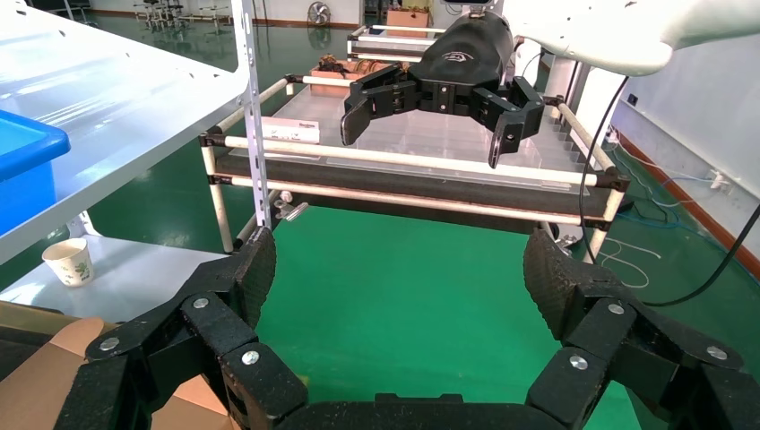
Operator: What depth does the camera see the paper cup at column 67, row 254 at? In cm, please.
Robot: About 75.3 cm from the camera.
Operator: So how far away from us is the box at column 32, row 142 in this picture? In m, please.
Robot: Depth: 0.283 m.
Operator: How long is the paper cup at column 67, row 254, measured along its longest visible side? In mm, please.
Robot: I'd put the paper cup at column 67, row 254 at 94 mm.
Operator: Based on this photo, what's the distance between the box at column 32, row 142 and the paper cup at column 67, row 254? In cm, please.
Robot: Around 60.3 cm, point to point.
